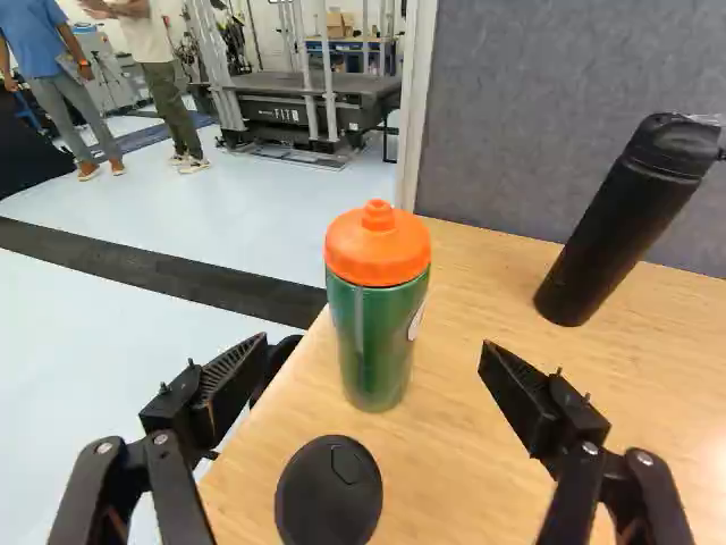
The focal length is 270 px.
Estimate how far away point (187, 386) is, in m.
0.125
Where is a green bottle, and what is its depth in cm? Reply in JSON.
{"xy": [377, 243], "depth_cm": 15.4}
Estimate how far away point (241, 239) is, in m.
1.696
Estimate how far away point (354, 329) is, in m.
0.186
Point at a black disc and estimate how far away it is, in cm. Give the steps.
Position in the image: (329, 496)
Edge pixels: (277, 489), (381, 489)
Apparent span = 381 - 277 = 104 px
Actual span: about 8.9 cm
Distance = focal length * actual span / apparent span = 270 * 8.9 / 104 = 23.1 cm
